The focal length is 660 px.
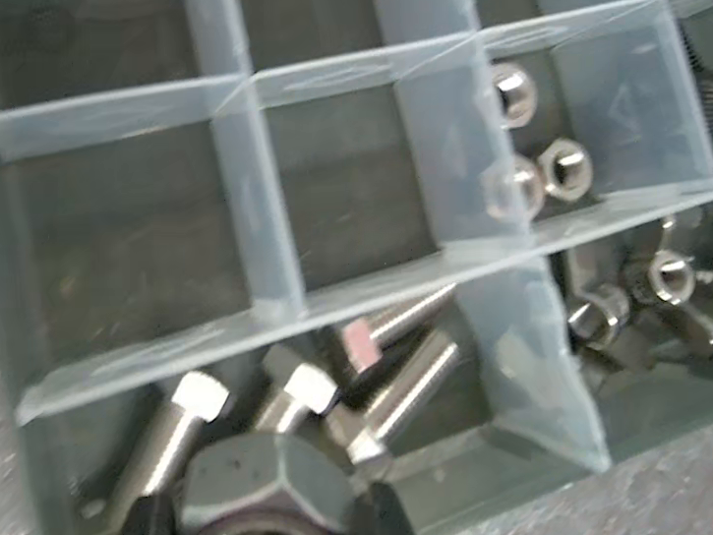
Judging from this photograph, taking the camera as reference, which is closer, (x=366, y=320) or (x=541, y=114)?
(x=366, y=320)

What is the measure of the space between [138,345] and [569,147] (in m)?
0.174

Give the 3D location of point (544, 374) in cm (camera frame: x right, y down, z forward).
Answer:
(5.5, 2.8, 21.9)

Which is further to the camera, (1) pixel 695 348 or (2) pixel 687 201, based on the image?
(1) pixel 695 348

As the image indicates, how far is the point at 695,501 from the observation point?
29.9 cm

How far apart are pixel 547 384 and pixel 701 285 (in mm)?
120

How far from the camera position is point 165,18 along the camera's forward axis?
21.5 cm

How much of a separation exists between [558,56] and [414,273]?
0.117 meters

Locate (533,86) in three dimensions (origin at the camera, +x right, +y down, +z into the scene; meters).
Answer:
(0.070, -0.070, 0.273)

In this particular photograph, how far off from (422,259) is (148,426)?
0.111 m

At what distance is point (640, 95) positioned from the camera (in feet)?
0.802

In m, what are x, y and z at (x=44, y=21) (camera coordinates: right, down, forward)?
(-0.104, -0.077, 0.199)

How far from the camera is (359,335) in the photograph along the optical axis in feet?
0.707

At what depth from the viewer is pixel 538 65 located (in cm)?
27.4

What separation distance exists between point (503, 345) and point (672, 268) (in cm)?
8.4

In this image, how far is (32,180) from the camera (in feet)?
0.654

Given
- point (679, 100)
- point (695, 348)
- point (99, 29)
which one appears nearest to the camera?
point (99, 29)

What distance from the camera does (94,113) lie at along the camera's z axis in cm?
16.5

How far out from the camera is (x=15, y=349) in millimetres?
199

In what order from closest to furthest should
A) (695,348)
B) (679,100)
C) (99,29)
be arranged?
(99,29)
(679,100)
(695,348)

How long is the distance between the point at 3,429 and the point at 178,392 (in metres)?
0.058

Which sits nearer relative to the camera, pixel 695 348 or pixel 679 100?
pixel 679 100

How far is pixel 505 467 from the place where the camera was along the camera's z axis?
23.0cm
